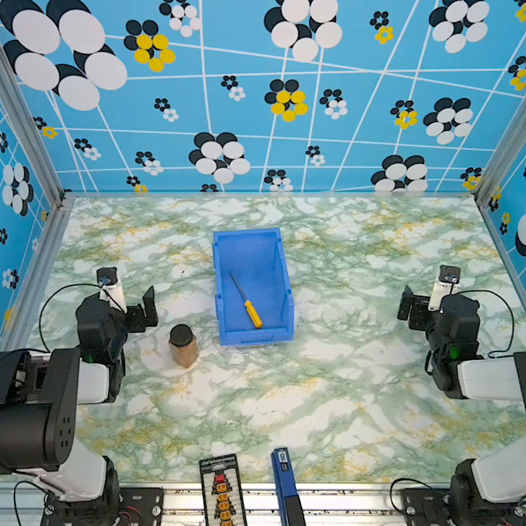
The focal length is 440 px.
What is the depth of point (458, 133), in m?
1.111
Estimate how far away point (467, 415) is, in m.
0.853
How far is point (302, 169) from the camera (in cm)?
121.0
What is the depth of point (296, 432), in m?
0.840
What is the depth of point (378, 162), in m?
1.191
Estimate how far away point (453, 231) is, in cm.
114.7
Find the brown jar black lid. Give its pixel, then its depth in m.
(183, 343), 0.847 m
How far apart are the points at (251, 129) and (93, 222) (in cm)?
47.8
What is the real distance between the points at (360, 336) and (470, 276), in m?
0.324
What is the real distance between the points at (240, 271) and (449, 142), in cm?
62.7
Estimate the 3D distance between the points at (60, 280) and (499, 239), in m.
1.130
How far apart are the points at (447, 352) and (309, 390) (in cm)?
27.8
